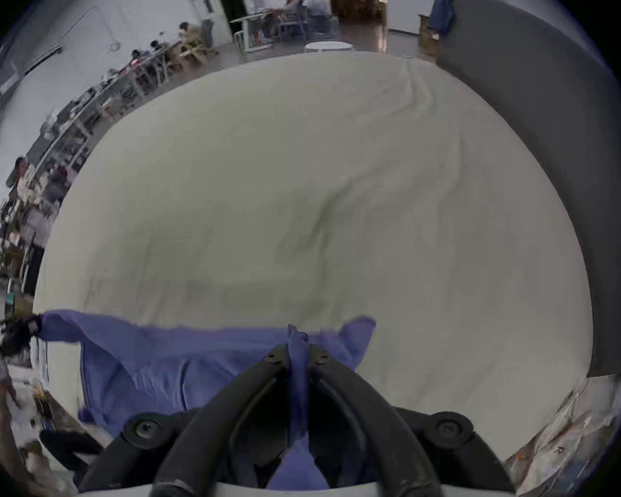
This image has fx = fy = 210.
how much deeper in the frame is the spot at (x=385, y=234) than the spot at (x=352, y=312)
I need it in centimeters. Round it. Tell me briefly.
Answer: Estimated 4 cm.
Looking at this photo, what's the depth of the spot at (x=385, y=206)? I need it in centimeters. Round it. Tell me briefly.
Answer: About 30 cm.
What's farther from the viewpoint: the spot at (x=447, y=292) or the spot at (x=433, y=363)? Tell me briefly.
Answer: the spot at (x=447, y=292)
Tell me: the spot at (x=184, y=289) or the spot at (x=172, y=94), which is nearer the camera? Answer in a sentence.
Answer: The spot at (x=184, y=289) is the nearer one.
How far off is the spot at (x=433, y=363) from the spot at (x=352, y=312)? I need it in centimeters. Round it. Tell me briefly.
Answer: 13 cm or so.
